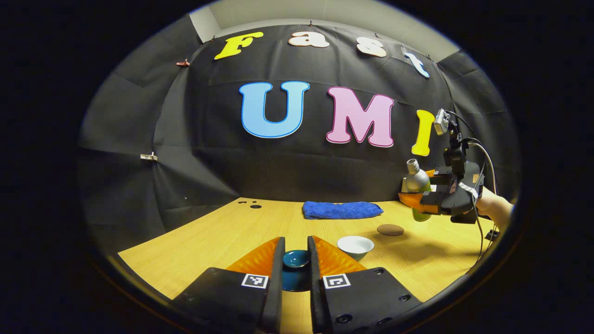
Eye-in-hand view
[INFO] measured depth of the spot at pixel column 377, row 239: 33 cm.
[INFO] shallower of the white teacup at column 356, row 246 and the spot at pixel column 239, row 152: The white teacup at column 356, row 246.
[INFO] viewer distance to the wooden table at column 209, row 240: 29 cm.
[INFO] the folded blue towel at column 343, row 210 depth estimate: 56 cm.
[INFO] farther one between the dark teal teacup lid at column 297, row 259 and the spot at pixel column 294, row 109: The spot at pixel column 294, row 109.
